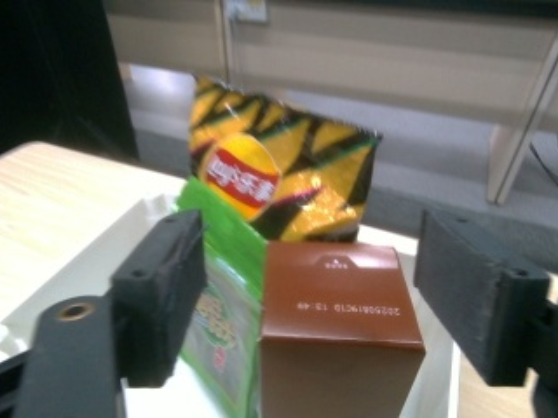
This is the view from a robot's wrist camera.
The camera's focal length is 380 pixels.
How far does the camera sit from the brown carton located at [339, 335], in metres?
0.120 metres
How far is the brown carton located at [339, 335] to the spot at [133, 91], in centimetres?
259.9 centimetres
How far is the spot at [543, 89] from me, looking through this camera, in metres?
1.251 metres
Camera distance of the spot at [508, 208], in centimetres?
154.1 centimetres
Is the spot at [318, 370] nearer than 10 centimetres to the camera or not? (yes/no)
no
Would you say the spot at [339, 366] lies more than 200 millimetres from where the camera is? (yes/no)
no
